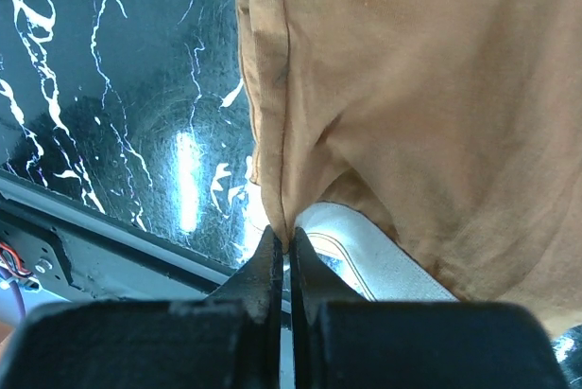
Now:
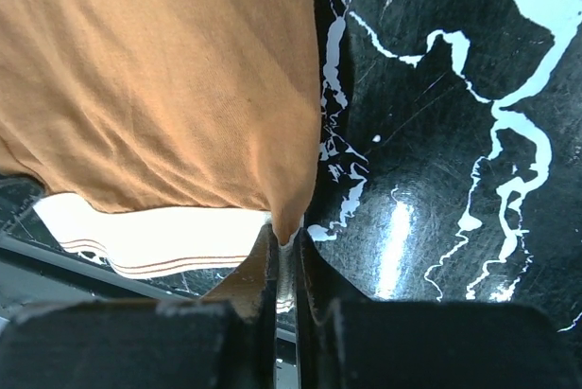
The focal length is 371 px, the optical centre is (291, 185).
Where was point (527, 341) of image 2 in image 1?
on the gripper
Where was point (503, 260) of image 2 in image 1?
out of view
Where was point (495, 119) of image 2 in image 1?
out of view
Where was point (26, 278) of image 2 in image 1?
[144, 276]
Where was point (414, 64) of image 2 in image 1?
out of view
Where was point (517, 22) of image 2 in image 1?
out of view
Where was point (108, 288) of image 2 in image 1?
hidden
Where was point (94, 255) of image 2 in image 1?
hidden
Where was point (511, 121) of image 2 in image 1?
out of view
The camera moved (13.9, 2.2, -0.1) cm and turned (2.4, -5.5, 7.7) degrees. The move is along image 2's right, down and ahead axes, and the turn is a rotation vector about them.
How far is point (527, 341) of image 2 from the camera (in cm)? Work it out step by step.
Match in image 1: it moves with the camera, so can't triangulate
Estimated depth ≈ 3.2 cm
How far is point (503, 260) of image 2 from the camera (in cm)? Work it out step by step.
Match in image 1: out of view, so can't triangulate
Estimated depth ≈ 12.8 cm
